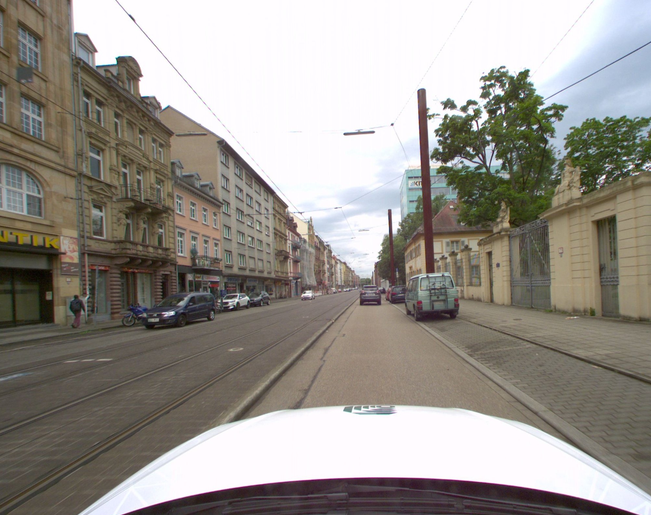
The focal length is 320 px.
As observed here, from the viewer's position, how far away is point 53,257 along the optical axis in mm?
18688

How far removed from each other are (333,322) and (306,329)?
2711 millimetres

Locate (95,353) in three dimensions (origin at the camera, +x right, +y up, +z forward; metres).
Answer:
(-5.91, -2.51, 8.90)

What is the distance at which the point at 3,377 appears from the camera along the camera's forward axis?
6723 millimetres

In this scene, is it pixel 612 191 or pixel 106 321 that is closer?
pixel 612 191

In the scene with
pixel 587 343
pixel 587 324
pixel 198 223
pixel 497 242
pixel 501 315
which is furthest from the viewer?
pixel 198 223

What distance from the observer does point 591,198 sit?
9.35m

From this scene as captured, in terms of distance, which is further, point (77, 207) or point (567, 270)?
point (77, 207)

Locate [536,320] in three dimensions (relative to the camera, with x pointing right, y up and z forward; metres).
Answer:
(7.03, -2.05, 9.55)

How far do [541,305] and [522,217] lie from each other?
38.6 feet

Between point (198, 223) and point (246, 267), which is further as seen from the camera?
point (246, 267)

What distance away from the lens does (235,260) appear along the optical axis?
41110mm

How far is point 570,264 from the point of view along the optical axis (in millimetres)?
10304

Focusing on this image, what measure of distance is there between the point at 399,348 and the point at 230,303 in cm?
2299

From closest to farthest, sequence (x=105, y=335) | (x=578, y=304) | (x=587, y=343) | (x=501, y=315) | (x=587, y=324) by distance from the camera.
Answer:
(x=587, y=343), (x=587, y=324), (x=578, y=304), (x=501, y=315), (x=105, y=335)

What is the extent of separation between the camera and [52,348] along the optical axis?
11107mm

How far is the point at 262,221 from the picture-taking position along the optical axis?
52421mm

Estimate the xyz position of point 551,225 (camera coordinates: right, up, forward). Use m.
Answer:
(8.91, 1.28, 11.58)

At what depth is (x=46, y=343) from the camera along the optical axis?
43.2 feet

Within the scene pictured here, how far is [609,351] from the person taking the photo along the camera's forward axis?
518 cm

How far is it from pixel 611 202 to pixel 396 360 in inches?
333

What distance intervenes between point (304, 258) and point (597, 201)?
70408 millimetres

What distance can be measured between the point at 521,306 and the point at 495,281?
3857mm
